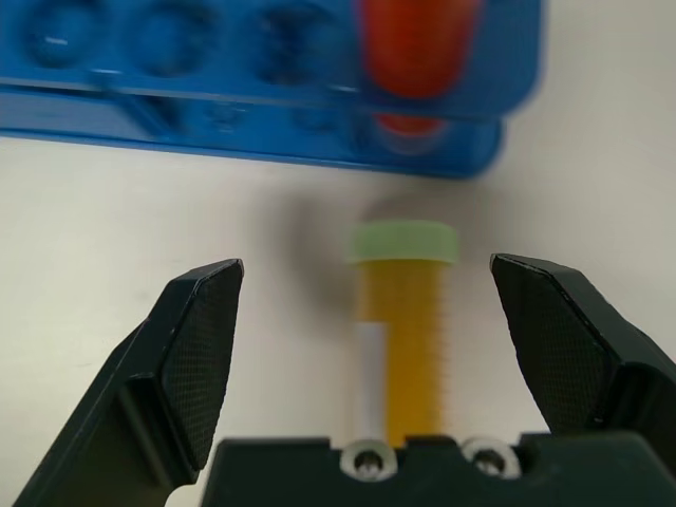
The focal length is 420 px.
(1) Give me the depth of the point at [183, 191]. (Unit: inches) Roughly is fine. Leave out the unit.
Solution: 6
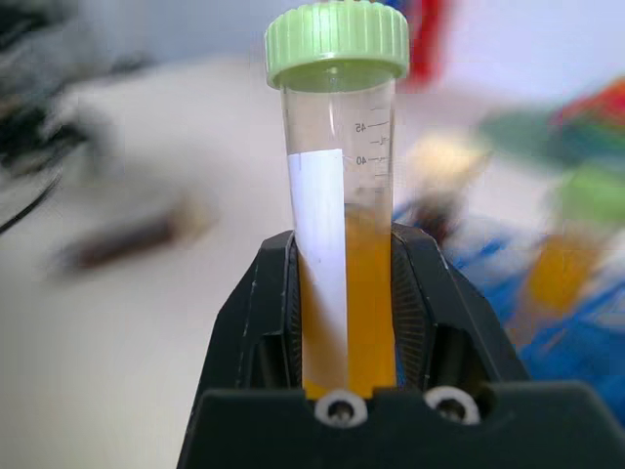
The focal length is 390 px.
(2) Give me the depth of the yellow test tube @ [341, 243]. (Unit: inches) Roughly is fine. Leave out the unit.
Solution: 3
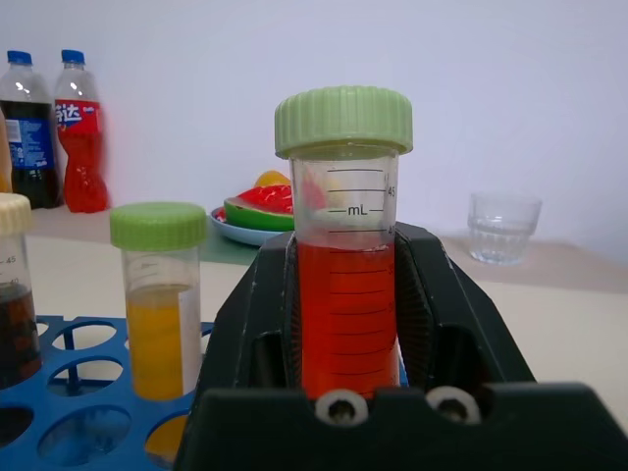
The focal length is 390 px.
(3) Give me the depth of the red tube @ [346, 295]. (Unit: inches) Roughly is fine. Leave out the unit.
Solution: 3
